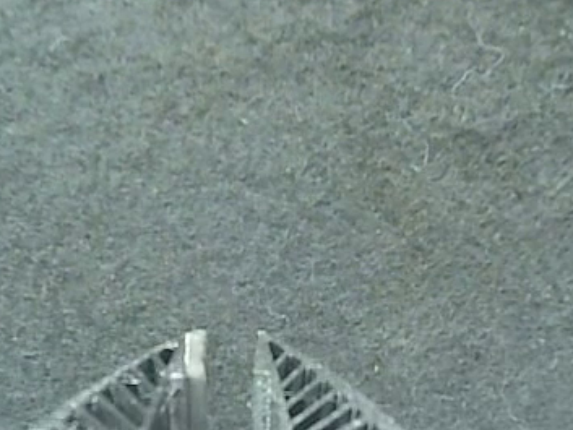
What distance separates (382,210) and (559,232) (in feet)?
0.116

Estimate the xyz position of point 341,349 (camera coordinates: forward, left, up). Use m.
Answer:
(0.149, -0.011, -0.027)

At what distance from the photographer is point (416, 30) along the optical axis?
0.153 meters

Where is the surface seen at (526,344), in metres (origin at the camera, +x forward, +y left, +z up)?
(0.149, -0.048, -0.026)

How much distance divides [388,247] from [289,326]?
0.026 m

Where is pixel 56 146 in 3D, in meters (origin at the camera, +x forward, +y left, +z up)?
(0.149, 0.047, 0.014)

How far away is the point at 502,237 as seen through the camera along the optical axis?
0.496 ft

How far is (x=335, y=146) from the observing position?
15.2 centimetres

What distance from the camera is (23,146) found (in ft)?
0.489

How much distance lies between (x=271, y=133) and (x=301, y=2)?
1.08 inches

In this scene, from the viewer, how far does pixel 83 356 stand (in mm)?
139

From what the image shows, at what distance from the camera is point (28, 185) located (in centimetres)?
14.8

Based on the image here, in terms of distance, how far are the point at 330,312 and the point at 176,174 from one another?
0.138ft

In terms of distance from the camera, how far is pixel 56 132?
0.149 meters

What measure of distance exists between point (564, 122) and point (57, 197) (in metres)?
0.103

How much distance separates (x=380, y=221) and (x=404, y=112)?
0.075ft

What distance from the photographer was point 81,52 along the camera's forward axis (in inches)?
5.94

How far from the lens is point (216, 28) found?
5.97 inches
